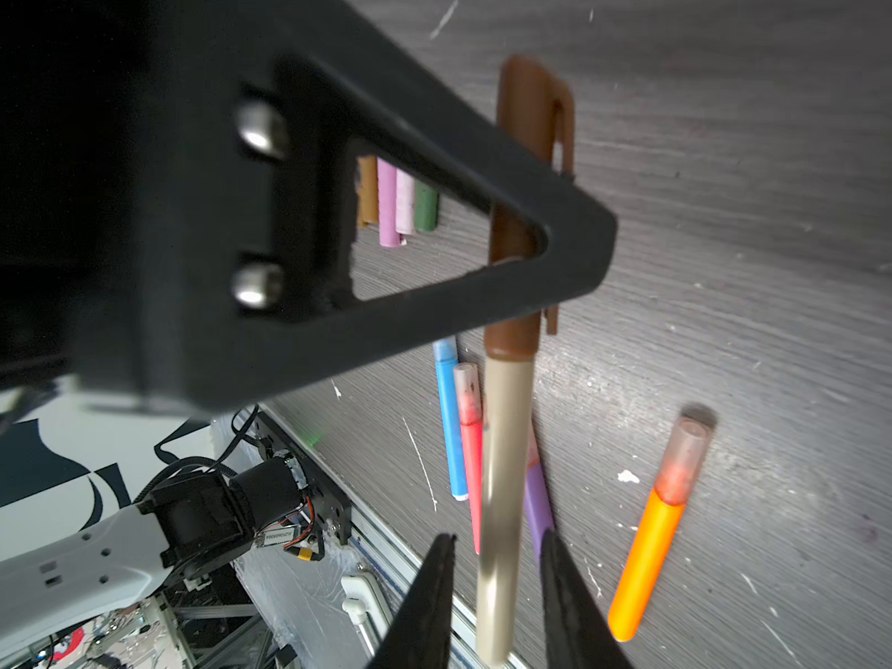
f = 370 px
What's the distance from the claw tips to the brown clipped plastic cap at <529, 116>? Reply in plain English.
Answer: My estimate: 9 cm.
Is the slim beige pen barrel at <504, 463> less than 1 cm away from the gripper tips or not? Yes or no?
Answer: No
